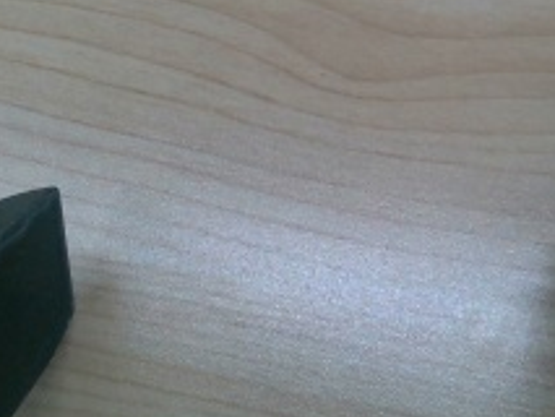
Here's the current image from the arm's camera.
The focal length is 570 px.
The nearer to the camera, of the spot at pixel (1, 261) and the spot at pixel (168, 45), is the spot at pixel (1, 261).
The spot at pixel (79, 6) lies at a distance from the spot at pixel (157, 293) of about 0.071 m.
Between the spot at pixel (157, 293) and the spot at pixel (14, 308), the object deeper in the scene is the spot at pixel (157, 293).
